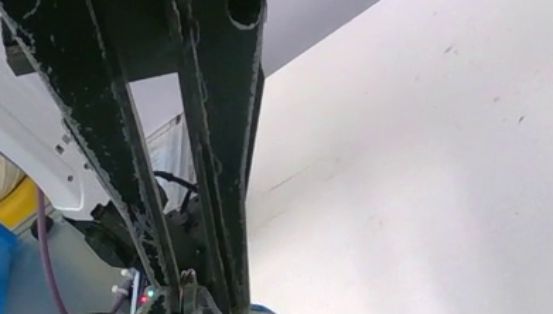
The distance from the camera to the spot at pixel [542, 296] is 39.5 centimetres.
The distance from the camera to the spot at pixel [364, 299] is 47.1 centimetres.
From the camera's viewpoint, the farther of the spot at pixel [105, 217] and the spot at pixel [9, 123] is the spot at pixel [105, 217].
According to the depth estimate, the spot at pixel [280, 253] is 56.0 centimetres from the camera.
